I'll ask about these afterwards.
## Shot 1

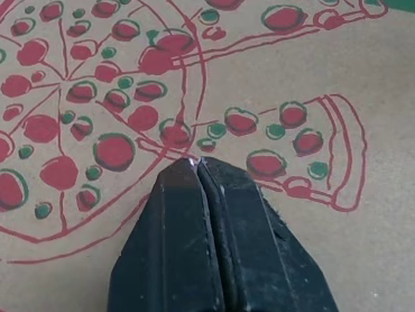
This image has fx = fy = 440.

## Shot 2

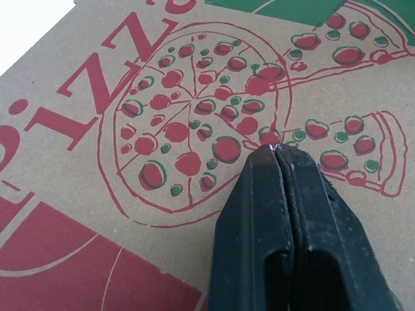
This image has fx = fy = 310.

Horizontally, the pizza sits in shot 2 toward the right.
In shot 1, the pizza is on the right.
